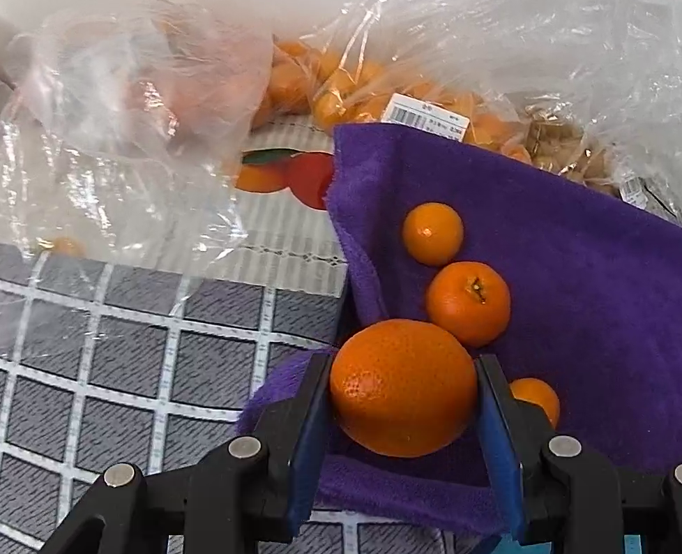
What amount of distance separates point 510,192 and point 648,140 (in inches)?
6.37

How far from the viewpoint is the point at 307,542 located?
0.500 feet

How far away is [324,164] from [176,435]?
0.190m

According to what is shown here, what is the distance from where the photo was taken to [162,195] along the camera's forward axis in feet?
0.680

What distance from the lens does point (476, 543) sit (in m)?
0.157

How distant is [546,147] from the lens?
0.957ft

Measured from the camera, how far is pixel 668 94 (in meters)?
0.261

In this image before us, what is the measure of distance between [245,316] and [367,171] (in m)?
0.100

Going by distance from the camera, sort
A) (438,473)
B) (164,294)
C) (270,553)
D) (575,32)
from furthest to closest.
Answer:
(575,32) > (164,294) > (438,473) > (270,553)

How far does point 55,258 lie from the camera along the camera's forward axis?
191mm

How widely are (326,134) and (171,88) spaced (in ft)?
0.400

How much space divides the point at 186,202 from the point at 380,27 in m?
0.183

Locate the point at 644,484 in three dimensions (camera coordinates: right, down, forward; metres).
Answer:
(0.055, 0.041, 0.059)

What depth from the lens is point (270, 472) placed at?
7.4cm

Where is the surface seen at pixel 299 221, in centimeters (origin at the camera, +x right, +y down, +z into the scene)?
(-2.4, -3.2, 24.9)

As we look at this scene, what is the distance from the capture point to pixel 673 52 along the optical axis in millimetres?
254

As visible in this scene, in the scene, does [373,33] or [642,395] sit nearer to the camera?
[642,395]

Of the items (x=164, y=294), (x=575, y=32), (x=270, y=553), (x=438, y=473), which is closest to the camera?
(x=270, y=553)

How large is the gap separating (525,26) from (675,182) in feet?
0.604

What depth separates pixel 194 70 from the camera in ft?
0.748

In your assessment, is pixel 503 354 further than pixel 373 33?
No

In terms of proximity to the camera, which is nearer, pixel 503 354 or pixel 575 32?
pixel 503 354

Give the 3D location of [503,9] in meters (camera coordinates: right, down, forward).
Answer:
(0.114, -0.198, 0.256)
